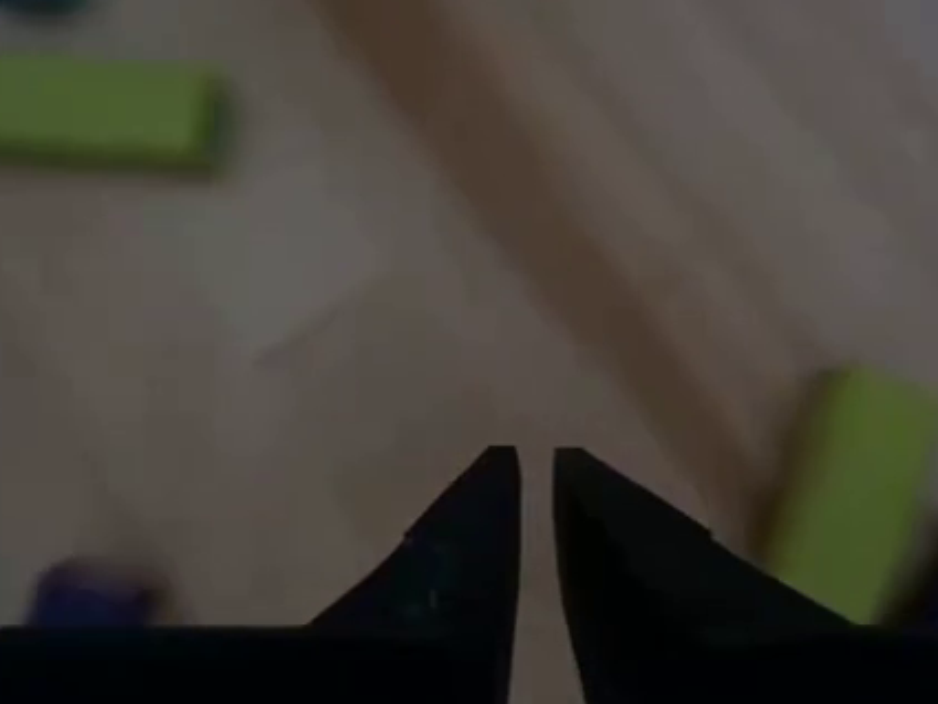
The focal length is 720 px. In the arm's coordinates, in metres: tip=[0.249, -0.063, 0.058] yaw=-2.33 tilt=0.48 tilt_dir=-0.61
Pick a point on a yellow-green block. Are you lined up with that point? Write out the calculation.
Yellow-green block: at (846, 517)
Going straight down, the gripper lands at: (529, 463)
Offset right in the picture ≈ 0.070 m
Offset up in the picture ≈ -0.011 m
Picture right, in the arm's axes = (cos(yaw), sin(yaw)) = (cos(-2.33), sin(-2.33)) = (-0.688, -0.725)
Picture up, in the arm's axes = (-sin(yaw), cos(yaw)) = (0.725, -0.688)
Move = offset right * picture right + offset up * picture up = 0.070 * (-0.688, -0.725) + (-0.011) * (0.725, -0.688) = (-0.056, -0.043) m
New position = tip + move = (0.249, -0.063) + (-0.056, -0.043) = (0.193, -0.106) m
Length of the move = sqrt((-0.056)^2 + (-0.043)^2) = 0.071 m
Lined up (within 0.02 m)? 0.071 >= 0.02, so no
